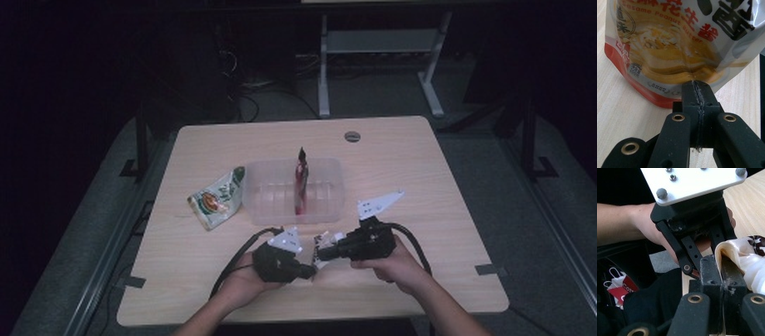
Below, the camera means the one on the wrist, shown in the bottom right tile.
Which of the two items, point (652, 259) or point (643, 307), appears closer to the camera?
point (643, 307)

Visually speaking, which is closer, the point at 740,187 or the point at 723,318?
the point at 723,318

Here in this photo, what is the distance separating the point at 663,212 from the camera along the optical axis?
0.569 feet

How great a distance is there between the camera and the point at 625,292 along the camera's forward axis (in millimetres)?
1233

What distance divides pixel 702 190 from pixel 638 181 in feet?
3.542

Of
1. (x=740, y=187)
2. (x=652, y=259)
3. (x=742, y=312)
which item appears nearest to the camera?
(x=742, y=312)

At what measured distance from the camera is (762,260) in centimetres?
9.1

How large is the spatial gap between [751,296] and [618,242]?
0.369 m

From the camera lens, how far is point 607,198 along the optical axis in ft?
3.912

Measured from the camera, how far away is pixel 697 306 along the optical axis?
66 mm

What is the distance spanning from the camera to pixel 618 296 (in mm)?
1261

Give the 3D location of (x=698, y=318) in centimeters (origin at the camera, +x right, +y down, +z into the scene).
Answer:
(0.6, 2.2, 6.0)

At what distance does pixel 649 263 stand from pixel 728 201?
25.2cm

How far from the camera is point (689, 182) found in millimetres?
124

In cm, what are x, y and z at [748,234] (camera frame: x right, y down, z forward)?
(11.5, -2.9, 29.8)

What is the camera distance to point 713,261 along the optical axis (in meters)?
0.100

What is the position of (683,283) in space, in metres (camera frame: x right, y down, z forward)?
(0.005, 0.051, 0.292)

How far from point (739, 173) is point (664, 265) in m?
1.370

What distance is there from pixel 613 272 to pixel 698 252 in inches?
46.66

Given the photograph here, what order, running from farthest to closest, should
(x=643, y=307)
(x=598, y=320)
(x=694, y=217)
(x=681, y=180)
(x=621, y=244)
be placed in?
(x=621, y=244), (x=643, y=307), (x=598, y=320), (x=694, y=217), (x=681, y=180)

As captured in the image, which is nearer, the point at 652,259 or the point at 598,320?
the point at 598,320

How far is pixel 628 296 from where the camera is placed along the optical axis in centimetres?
42.2

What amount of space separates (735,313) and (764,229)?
25.0 centimetres
